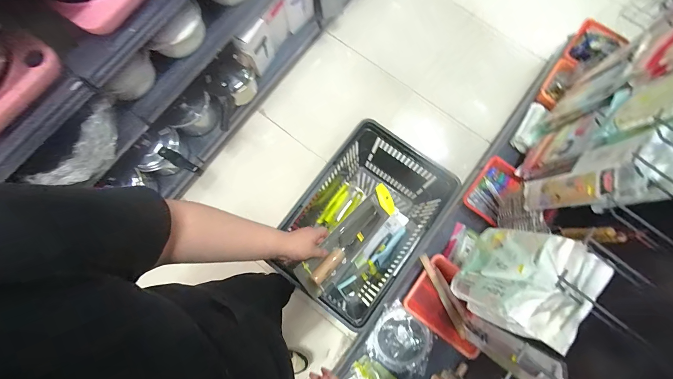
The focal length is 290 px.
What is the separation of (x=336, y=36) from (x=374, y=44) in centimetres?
22.1

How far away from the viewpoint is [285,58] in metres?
1.455

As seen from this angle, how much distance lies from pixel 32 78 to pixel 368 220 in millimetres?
848

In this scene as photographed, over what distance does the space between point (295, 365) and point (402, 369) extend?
0.443 metres

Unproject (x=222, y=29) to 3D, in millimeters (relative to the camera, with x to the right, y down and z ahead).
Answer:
(-402, -564, 1035)

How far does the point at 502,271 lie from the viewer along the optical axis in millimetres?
729

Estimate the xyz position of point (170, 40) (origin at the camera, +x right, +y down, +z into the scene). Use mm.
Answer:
(-504, -452, 891)

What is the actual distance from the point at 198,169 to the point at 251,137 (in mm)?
417

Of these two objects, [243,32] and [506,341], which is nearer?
[506,341]

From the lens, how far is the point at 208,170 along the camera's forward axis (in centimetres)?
150.0

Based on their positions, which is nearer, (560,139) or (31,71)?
(31,71)

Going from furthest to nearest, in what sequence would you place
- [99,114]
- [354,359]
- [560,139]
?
[354,359], [560,139], [99,114]

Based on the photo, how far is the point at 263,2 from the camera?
109.7 centimetres

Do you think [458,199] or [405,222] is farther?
[458,199]

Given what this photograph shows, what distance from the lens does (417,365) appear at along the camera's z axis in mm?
1163

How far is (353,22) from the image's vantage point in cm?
164.0

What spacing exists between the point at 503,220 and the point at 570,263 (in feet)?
1.672

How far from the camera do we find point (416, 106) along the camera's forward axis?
1.611 metres

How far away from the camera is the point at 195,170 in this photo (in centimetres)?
116.1

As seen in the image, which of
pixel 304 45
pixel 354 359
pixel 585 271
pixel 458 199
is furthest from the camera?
pixel 304 45

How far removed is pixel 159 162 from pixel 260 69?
23.19 inches

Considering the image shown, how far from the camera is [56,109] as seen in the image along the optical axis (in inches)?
28.86

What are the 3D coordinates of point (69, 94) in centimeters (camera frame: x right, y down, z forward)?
(-66.9, -23.9, 73.5)
